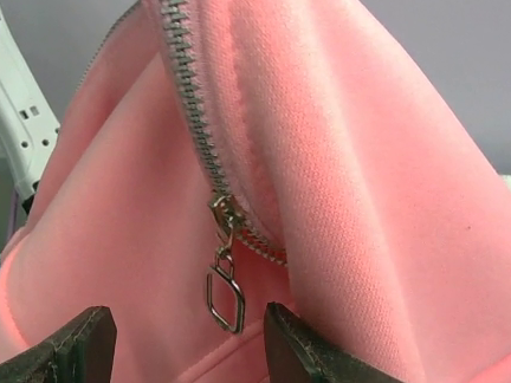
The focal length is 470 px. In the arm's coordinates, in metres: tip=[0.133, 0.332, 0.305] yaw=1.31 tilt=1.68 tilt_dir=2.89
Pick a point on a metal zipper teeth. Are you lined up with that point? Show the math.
Metal zipper teeth: at (178, 32)
Going straight down, the gripper lands at: (185, 314)
Error right in the picture: about -0.003 m
Error up in the picture: about 0.003 m
Picture right, in the arm's axes = (cos(yaw), sin(yaw)) = (cos(1.31), sin(1.31)) = (0.258, 0.966)
Picture up, in the arm's axes = (-sin(yaw), cos(yaw)) = (-0.966, 0.258)
Move = error right * picture right + error up * picture up = -0.003 * (0.258, 0.966) + 0.003 * (-0.966, 0.258) = (-0.004, -0.002) m
Target = tip + move = (0.133, 0.332) + (-0.004, -0.002) = (0.129, 0.330) m
Length of the move = sqrt((-0.004)^2 + (-0.002)^2) = 0.004 m
Lined up (within 0.02 m)? 0.004 < 0.02, so yes
